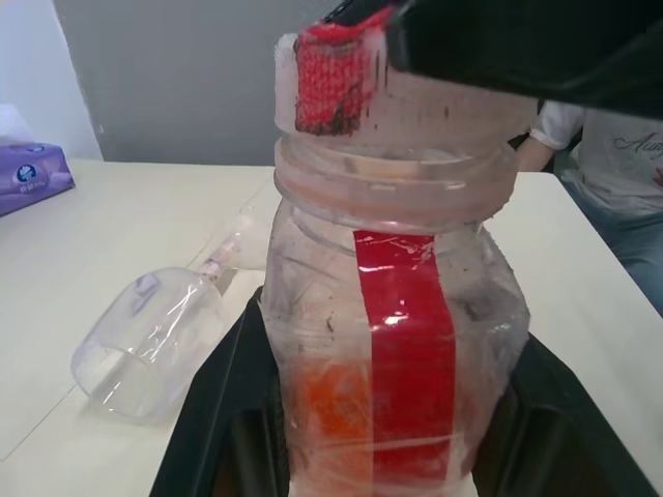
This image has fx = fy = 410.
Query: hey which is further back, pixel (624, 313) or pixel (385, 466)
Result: pixel (624, 313)
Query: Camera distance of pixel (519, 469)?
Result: 6.2 cm
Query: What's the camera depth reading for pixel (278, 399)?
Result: 6.3 cm
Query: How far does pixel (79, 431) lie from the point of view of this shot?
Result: 23.2 cm
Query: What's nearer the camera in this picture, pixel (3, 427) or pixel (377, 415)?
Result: pixel (377, 415)
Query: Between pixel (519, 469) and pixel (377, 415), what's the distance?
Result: 2.4 cm
